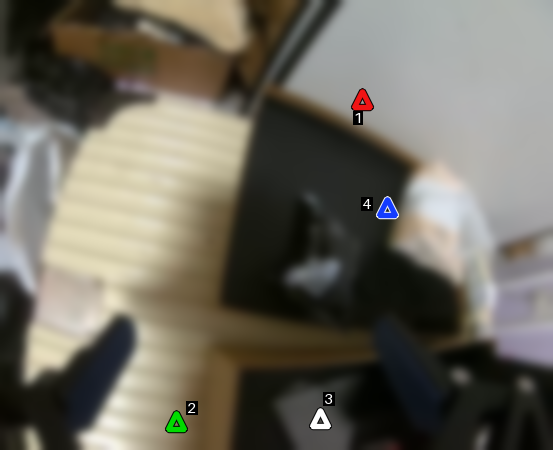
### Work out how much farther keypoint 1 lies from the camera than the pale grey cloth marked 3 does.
10.3 centimetres.

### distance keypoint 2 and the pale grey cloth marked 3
12.0 centimetres.

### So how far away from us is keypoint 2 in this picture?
16.6 centimetres.

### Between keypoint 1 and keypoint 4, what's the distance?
13.1 centimetres.

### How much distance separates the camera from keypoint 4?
31.4 centimetres.

